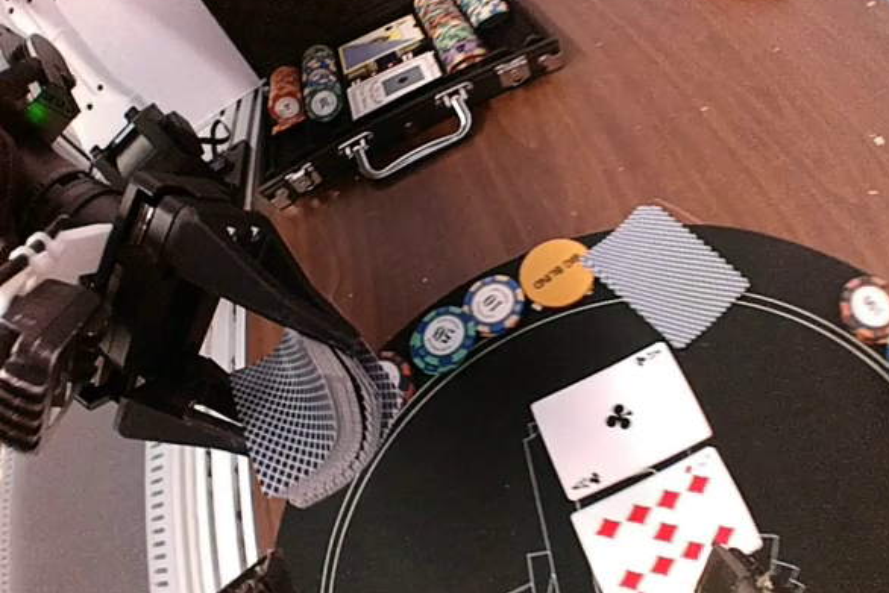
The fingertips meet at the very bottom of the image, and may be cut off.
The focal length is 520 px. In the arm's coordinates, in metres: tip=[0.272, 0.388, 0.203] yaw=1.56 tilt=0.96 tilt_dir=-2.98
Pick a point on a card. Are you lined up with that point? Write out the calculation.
Card: pixel (628, 416)
Where the gripper would land if it went straight down: (586, 583)
Offset right in the picture ~ 0.030 m
Offset up in the picture ~ 0.088 m
Picture right, in the arm's axes = (cos(yaw), sin(yaw)) = (cos(1.56), sin(1.56)) = (0.011, 1.000)
Picture up, in the arm's axes = (-sin(yaw), cos(yaw)) = (-1.000, 0.011)
Move = offset right * picture right + offset up * picture up = 0.030 * (0.011, 1.000) + 0.088 * (-1.000, 0.011) = (-0.088, 0.031) m
Goal = tip + move = (0.272, 0.388) + (-0.088, 0.031) = (0.184, 0.419) m
Distance to move = sqrt((-0.088)**2 + 0.031**2) = 0.093 m
Lined up (within 0.02 m)? 0.093 >= 0.02, so no
